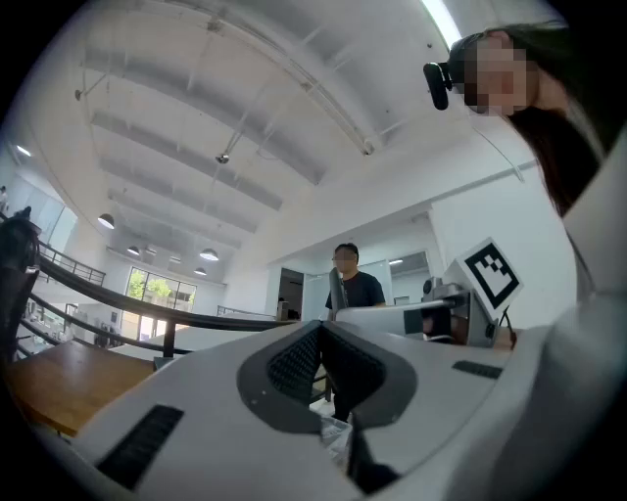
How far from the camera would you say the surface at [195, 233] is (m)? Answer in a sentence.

The surface at [195, 233] appears at a camera distance of 4.02 m.

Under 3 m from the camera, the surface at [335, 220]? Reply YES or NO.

YES

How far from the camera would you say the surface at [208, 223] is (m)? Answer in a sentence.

The z-distance from the camera to the surface at [208, 223] is 4.02 m.

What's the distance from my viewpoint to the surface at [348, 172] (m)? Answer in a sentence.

The depth of the surface at [348, 172] is 2.31 m.

